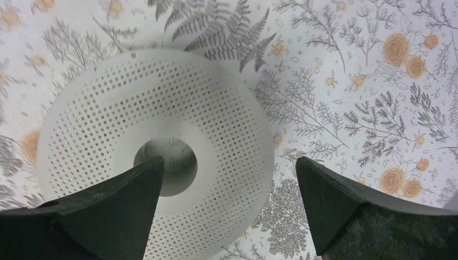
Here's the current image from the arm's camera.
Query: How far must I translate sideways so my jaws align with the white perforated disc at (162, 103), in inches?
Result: 2.2 in left
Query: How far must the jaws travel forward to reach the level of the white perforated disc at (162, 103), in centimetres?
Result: 6.2 cm
